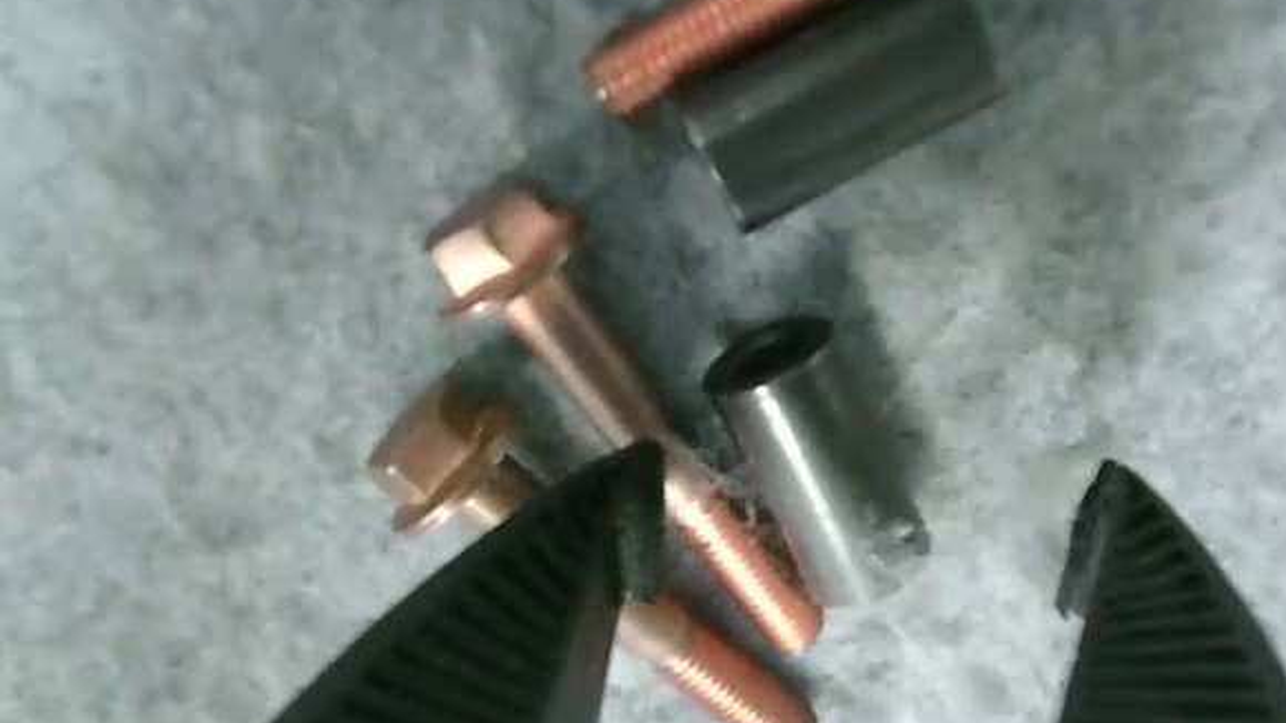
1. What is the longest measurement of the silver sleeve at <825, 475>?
3.8 cm
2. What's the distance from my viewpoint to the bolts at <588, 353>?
12.2 cm
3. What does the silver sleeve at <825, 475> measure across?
1.9 cm
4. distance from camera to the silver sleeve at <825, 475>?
12.1 cm
